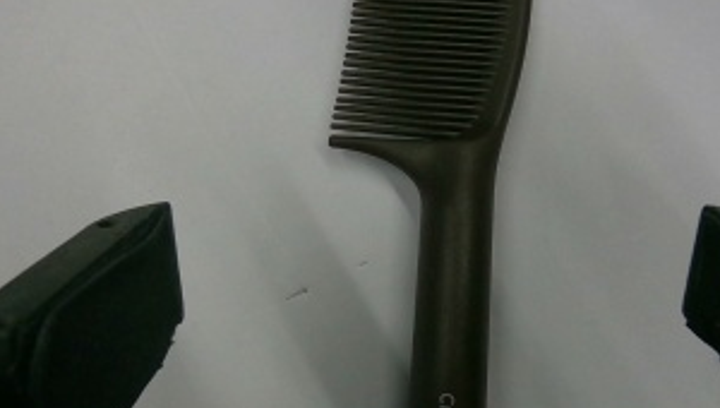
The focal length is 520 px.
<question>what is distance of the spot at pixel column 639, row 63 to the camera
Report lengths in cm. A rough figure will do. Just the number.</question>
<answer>15</answer>
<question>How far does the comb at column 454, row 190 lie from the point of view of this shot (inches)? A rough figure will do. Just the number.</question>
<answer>5</answer>
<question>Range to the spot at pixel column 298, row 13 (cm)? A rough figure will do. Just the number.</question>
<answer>15</answer>
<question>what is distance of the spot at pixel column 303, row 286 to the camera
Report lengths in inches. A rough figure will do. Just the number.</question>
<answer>6</answer>
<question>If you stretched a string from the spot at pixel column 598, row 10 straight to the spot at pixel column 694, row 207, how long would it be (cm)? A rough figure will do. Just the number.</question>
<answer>7</answer>
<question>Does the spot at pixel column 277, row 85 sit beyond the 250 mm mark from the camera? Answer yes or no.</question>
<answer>no</answer>
